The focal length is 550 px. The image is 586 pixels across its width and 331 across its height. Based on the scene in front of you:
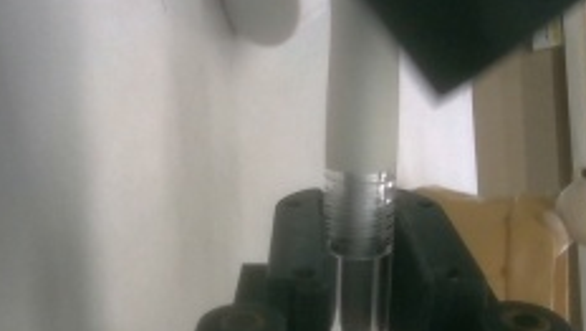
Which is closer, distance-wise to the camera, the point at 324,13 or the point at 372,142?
the point at 372,142

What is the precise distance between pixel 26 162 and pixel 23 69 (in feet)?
0.060

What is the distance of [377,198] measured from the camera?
0.074 meters

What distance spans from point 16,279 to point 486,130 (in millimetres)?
1707

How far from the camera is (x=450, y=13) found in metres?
0.068

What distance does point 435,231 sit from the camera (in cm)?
8.4

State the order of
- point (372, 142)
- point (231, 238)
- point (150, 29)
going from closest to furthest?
point (372, 142) < point (150, 29) < point (231, 238)

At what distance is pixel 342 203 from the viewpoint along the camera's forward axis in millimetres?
75

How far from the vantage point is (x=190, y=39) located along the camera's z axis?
0.155 m

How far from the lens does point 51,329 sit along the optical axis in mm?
108

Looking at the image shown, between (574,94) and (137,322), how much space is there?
1.538 m

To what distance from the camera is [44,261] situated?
0.108m

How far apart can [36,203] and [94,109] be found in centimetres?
2.5

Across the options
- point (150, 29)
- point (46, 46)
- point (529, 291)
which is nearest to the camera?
point (46, 46)

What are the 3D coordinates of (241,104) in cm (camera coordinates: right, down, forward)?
(-1.6, -1.9, 17.4)

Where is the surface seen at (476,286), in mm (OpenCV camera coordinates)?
(24, 16, 71)

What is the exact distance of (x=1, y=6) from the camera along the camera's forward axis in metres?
0.106

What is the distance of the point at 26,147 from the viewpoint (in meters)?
0.108

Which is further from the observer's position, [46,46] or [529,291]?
[529,291]

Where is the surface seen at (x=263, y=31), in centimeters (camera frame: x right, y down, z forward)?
(-0.9, -4.0, 16.8)

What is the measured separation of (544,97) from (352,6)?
1.665 meters

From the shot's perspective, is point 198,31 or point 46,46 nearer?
point 46,46

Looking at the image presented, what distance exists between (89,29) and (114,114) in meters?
0.019
